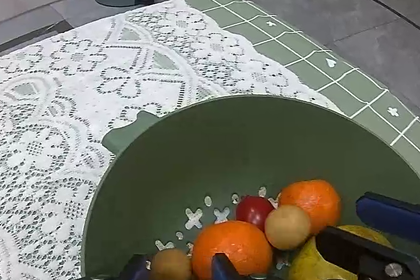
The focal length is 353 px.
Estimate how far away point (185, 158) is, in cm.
21.7
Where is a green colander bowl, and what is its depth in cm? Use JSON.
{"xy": [177, 166], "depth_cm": 21.5}
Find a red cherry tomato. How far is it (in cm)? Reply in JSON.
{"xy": [254, 209], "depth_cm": 22.5}
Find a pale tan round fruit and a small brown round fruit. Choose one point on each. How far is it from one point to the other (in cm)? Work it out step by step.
Pale tan round fruit: pixel (288, 225), depth ~ 19.0 cm
Small brown round fruit: pixel (172, 269), depth ~ 19.6 cm
Difference in the image plane ~ 7.0 cm
Depth difference = 19.6 - 19.0 = 0.6 cm
Straight-line distance = sqrt(difference in the image plane**2 + depth difference**2) = sqrt(7.0**2 + 0.6**2) = 7.0 cm
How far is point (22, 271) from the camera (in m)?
0.217
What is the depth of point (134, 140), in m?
0.177
